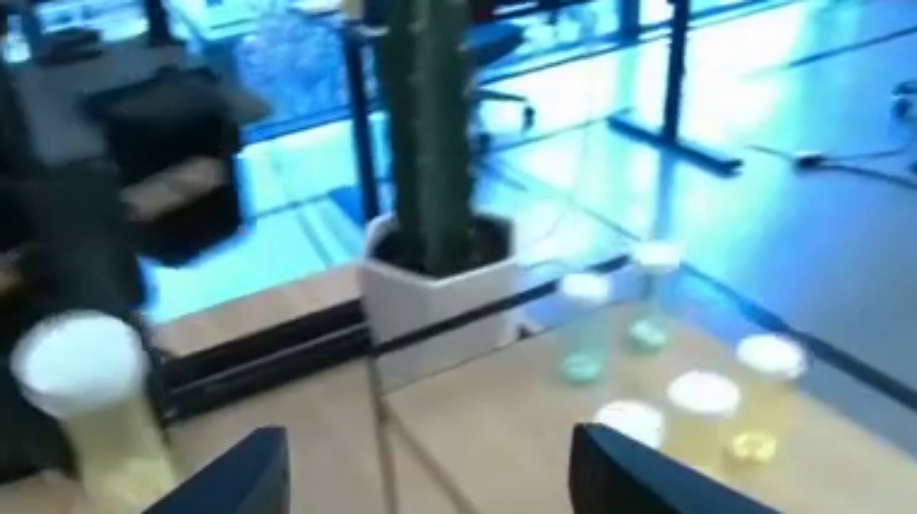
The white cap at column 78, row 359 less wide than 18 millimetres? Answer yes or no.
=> No.
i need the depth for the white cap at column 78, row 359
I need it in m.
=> 0.193
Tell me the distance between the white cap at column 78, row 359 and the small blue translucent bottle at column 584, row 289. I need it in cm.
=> 30.6
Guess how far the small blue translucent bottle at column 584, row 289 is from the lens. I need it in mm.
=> 430
